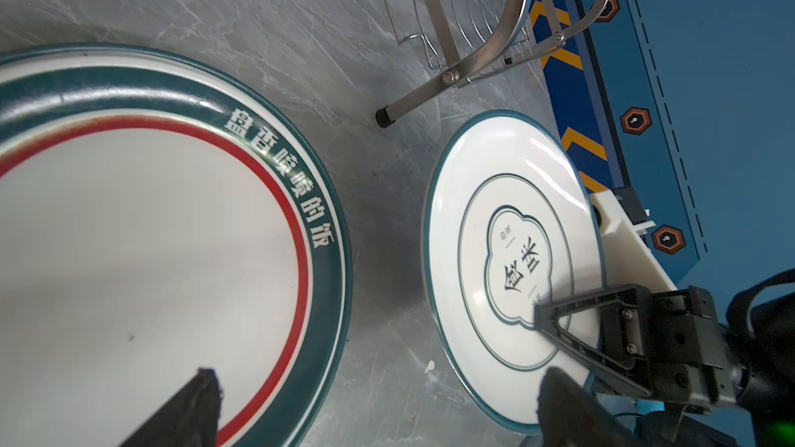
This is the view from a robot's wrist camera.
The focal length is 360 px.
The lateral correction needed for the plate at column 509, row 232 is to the right.
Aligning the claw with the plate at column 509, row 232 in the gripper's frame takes 0.08 meters right and 0.04 meters down.
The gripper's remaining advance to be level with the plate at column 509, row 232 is 0.13 meters.
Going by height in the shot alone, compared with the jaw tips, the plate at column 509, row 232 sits higher.
